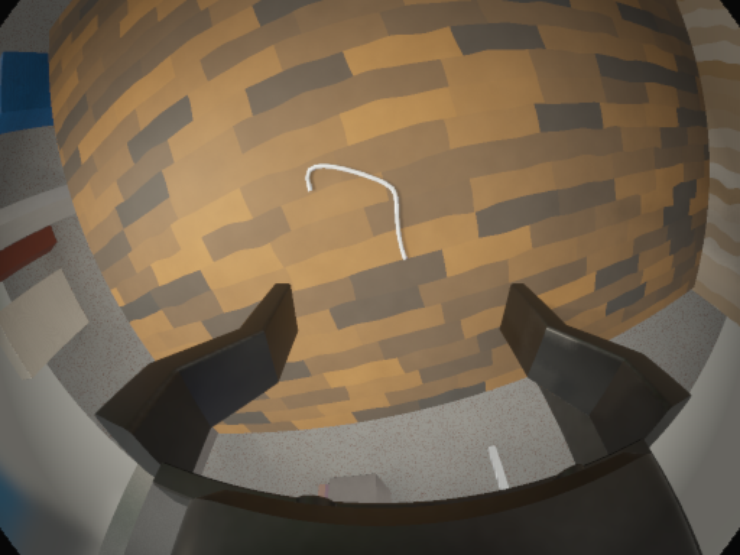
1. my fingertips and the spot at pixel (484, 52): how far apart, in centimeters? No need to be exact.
Approximately 34 cm
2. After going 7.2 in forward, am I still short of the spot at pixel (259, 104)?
Yep
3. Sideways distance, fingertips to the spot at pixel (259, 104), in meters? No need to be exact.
Left by 0.15 m
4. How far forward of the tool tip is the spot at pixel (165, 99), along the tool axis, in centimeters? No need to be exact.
Approximately 24 cm
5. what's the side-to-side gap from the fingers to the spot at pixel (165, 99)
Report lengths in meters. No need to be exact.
Left by 0.30 m
